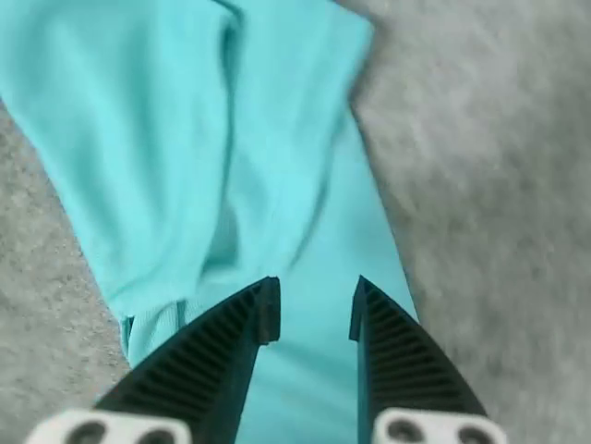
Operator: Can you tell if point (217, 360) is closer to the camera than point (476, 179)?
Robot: yes
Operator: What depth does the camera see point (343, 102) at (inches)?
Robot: 6.4 inches
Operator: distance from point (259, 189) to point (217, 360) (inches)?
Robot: 3.8 inches
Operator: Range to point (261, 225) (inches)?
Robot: 7.3 inches
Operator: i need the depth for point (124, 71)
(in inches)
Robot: 6.2 inches
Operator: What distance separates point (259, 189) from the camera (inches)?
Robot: 7.0 inches
